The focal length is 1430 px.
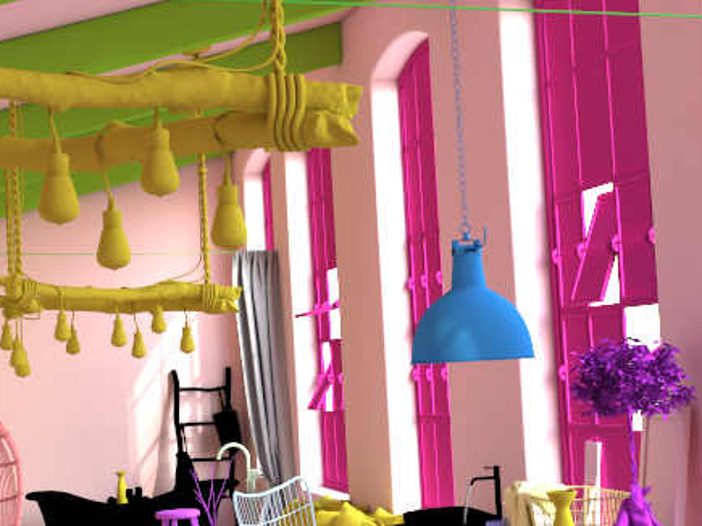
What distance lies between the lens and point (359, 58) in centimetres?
971

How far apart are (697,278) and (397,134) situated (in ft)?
14.3

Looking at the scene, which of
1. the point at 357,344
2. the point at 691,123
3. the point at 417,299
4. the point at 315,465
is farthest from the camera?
the point at 315,465

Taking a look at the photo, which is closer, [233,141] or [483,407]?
[233,141]

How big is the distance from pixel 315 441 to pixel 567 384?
16.5 feet

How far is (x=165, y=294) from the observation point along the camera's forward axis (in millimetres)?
9171

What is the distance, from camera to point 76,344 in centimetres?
995

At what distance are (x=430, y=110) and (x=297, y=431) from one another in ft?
12.5

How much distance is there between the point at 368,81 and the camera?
9.51m

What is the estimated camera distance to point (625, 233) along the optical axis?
21.1ft

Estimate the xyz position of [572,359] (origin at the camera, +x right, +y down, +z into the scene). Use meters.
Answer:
(1.09, 0.47, 7.03)

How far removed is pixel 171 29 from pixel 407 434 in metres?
3.18

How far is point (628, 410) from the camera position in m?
5.18

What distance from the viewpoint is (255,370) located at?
12064 mm

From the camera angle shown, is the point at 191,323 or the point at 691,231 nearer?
the point at 691,231

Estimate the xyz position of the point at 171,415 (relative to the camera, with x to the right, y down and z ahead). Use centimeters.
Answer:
(-173, 147, 1380)

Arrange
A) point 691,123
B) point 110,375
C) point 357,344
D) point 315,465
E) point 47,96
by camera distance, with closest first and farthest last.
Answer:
point 47,96, point 691,123, point 357,344, point 315,465, point 110,375

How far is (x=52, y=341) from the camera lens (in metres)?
13.6

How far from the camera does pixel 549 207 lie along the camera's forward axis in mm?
7203

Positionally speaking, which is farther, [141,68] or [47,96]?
[141,68]

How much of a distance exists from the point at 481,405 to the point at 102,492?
6.80 m

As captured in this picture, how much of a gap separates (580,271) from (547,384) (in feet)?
2.22

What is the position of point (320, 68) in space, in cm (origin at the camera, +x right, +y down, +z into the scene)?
(-22, -138, 1018)
